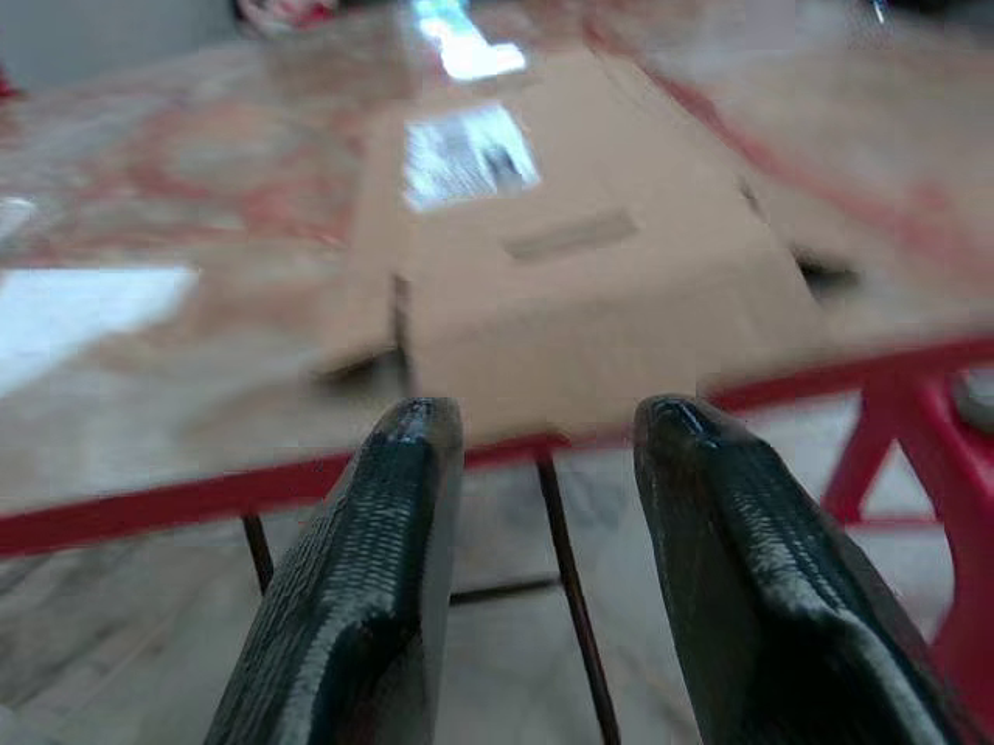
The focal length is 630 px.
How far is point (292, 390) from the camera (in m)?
0.18
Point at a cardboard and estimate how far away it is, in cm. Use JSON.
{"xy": [609, 283], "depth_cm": 16.8}
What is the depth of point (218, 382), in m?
0.19
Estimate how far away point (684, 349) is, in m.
0.15
